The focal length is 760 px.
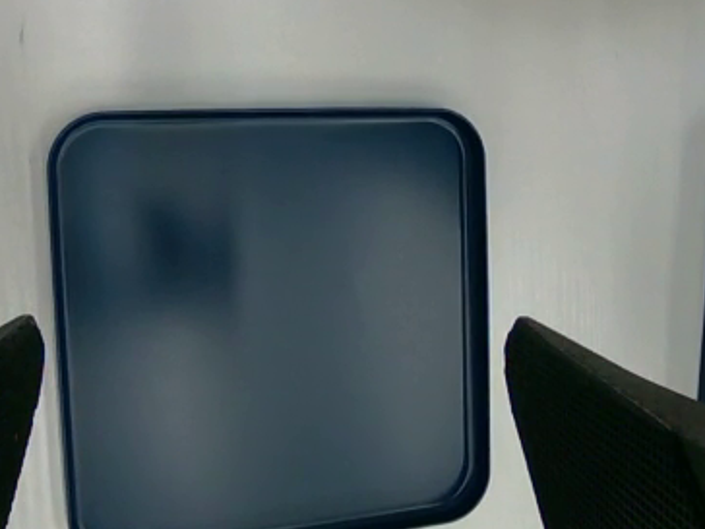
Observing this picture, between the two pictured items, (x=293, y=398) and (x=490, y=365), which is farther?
(x=490, y=365)

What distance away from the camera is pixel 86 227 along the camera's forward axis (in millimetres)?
292

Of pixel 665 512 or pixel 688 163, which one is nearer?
pixel 665 512

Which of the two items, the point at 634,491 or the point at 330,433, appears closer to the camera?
the point at 634,491

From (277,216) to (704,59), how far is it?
0.760 feet

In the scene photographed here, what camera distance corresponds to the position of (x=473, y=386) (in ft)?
1.172

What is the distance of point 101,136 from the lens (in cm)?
29.1

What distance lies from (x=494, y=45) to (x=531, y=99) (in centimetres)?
3.1

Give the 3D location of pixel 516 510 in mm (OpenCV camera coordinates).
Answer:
(77, 117, 373)

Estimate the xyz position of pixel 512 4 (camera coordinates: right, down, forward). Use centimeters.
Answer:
(7.2, -11.8, 34.9)

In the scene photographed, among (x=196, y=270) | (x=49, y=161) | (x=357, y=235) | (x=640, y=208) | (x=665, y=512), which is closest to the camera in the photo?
(x=665, y=512)

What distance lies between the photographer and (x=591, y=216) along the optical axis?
14.68 inches

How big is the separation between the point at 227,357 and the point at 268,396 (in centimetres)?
2.5

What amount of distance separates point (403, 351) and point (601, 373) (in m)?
0.229

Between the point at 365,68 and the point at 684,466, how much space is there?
0.864 feet

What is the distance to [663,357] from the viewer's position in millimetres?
394

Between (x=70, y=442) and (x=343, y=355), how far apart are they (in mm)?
119

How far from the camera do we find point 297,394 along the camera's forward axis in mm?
328

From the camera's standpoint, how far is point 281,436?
12.88 inches

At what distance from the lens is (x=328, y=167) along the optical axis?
32.4 cm

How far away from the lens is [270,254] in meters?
0.318

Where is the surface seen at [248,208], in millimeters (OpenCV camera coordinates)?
(-43, -23, 314)

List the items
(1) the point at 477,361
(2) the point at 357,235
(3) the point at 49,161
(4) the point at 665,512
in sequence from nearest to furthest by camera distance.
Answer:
1. (4) the point at 665,512
2. (3) the point at 49,161
3. (2) the point at 357,235
4. (1) the point at 477,361
